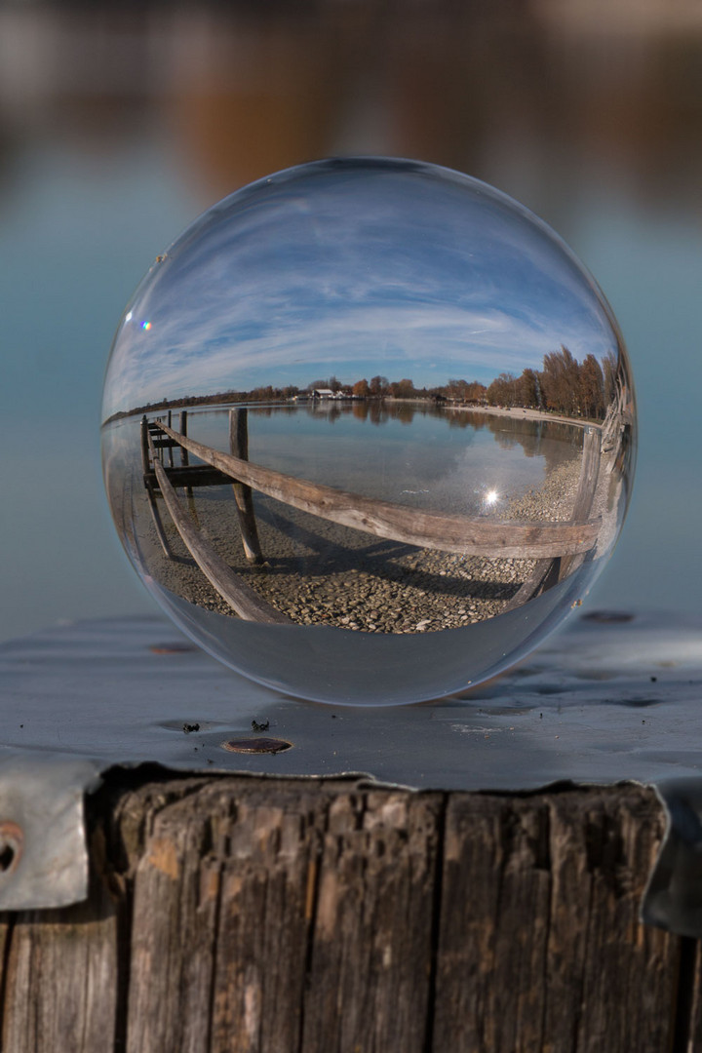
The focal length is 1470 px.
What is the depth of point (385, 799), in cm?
17.2
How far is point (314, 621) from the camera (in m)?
0.219
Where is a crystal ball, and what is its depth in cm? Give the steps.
Position in the image: (368, 432)
Opposite edges: (355, 158), (384, 701)
Span in pixels = √((384 - 355)² + (701 - 158)²) = 544 px
True span ≈ 8.0 cm
Distance from the camera = focal length · true span / span in pixels = 1470 · 8.0 / 544 = 21.6 cm
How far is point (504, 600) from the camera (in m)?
0.223
